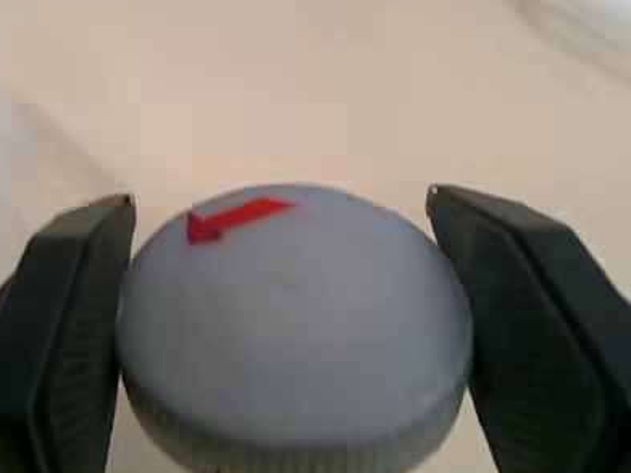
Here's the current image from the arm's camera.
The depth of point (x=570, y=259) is 7 cm.
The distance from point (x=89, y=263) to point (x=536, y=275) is 5 cm.
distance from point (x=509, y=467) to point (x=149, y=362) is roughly 4 cm
